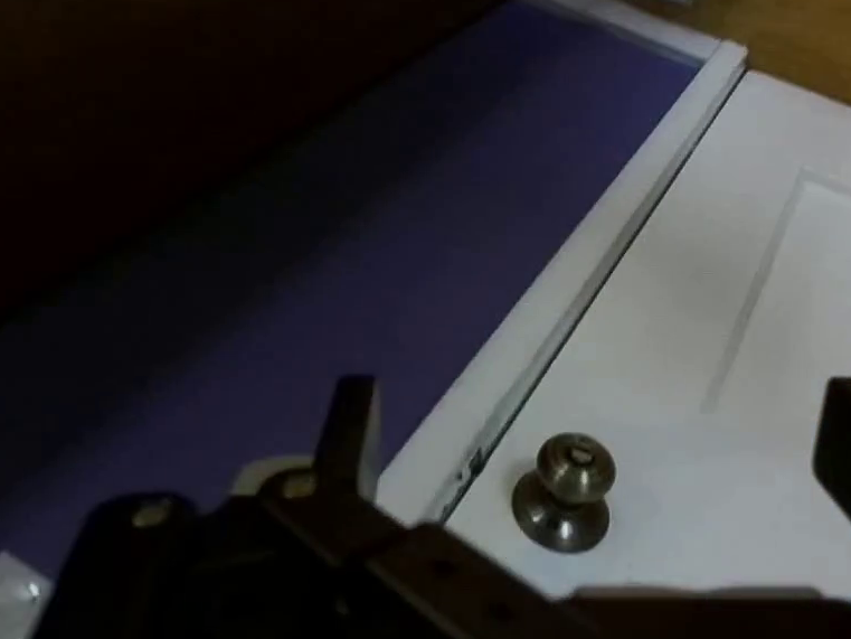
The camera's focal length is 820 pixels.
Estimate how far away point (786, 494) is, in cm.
62.1
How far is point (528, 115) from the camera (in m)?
0.97
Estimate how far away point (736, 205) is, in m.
0.91
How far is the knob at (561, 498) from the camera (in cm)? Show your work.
Real size ~ 8.1 cm
Edges: (555, 550), (570, 433)
Size in pixels = sqrt((570 - 555)**2 + (550 - 433)**2) = 118 px
Depth = focal length * real size / size in pixels = 820 * 8.1 / 118 = 56.3 cm
